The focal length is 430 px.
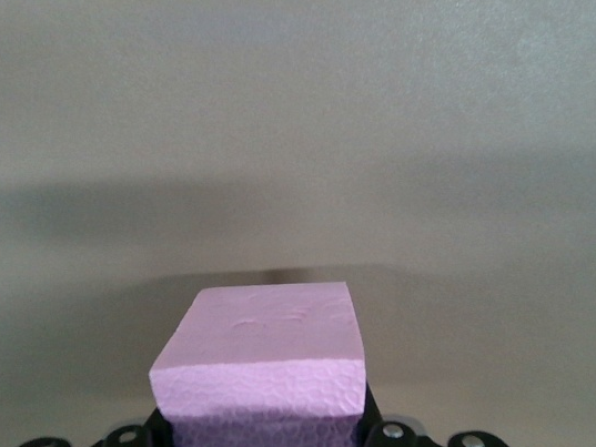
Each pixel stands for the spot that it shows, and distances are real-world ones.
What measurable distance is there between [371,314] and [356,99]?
0.109 meters

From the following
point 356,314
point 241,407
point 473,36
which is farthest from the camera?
point 356,314

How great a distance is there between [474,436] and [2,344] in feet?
0.801

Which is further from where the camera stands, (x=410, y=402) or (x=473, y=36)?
(x=410, y=402)

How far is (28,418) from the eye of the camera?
0.805ft

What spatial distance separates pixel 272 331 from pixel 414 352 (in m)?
0.129

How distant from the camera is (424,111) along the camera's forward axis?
0.658 feet

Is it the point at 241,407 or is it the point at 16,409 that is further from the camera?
the point at 16,409

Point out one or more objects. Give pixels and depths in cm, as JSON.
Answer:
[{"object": "pink block", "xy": [264, 375], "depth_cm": 11.1}]

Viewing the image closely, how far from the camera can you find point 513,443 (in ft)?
0.797

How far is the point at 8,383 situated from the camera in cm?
24.0

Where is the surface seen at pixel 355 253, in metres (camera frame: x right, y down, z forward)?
(0.029, 0.015, 0.218)

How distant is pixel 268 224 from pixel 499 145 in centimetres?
11.8

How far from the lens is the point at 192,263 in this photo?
0.723 ft

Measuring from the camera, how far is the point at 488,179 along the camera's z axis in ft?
0.680

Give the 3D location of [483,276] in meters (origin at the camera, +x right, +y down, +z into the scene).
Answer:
(0.096, 0.028, 0.219)

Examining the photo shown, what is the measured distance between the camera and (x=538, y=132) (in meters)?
0.202

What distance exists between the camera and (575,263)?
21.7cm
